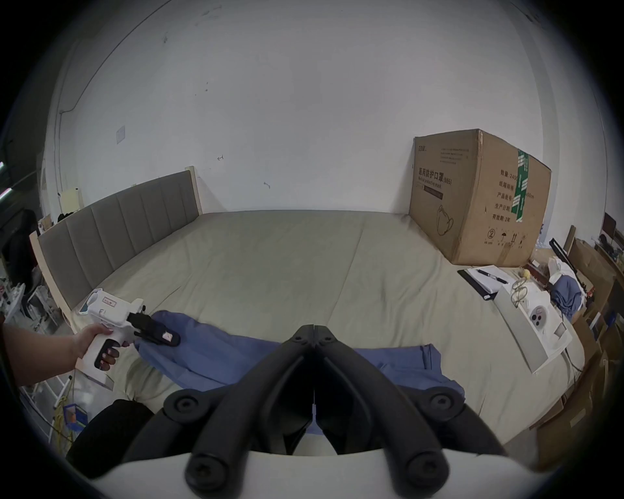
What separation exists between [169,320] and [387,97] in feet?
4.570

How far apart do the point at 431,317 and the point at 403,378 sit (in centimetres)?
19.4

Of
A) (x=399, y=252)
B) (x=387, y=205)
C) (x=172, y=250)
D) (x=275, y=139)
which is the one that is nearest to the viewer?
(x=399, y=252)

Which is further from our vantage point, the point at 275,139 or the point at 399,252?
the point at 275,139

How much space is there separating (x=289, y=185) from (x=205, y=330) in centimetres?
97.8

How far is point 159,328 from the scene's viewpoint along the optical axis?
29.7 cm

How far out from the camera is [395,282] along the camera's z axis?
1.618 ft

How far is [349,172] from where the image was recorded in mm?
1038

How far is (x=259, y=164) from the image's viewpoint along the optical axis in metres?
1.075

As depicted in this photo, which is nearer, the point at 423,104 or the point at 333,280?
the point at 333,280

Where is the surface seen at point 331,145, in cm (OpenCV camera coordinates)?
(11.3, -61.7, 97.4)

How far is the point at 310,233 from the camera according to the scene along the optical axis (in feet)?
2.681

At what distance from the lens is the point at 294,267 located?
58.0cm

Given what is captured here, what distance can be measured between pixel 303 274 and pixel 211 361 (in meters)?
0.348

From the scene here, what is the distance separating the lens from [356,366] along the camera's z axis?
0.064 meters

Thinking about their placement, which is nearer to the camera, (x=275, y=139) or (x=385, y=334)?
(x=385, y=334)

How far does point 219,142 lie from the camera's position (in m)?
1.023

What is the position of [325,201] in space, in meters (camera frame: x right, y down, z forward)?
(0.086, -0.308, 1.140)

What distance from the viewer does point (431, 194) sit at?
0.756 m

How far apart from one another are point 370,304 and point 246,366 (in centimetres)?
31.0

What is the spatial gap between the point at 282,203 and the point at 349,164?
49.5cm

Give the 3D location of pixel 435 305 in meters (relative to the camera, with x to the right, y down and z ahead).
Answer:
(0.323, 0.145, 0.398)

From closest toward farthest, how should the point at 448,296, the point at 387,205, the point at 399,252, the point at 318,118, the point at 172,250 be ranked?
the point at 448,296
the point at 399,252
the point at 172,250
the point at 318,118
the point at 387,205
